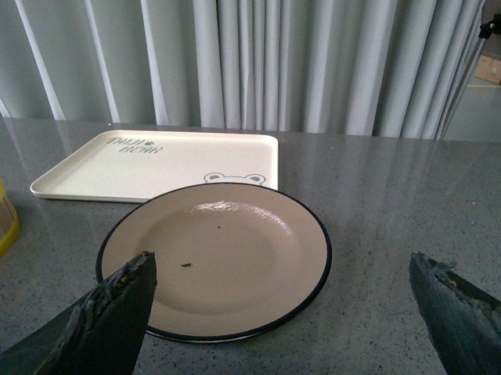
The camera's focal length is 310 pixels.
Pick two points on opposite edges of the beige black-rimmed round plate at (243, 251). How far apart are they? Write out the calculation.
Physical span ≈ 21.2 cm
Edge pixels: (97, 273), (331, 252)
Span in the image = √((331 − 97)² + (273 − 252)²) = 235 px
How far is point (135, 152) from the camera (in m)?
0.602
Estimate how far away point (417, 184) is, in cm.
51.2
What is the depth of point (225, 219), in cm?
38.0
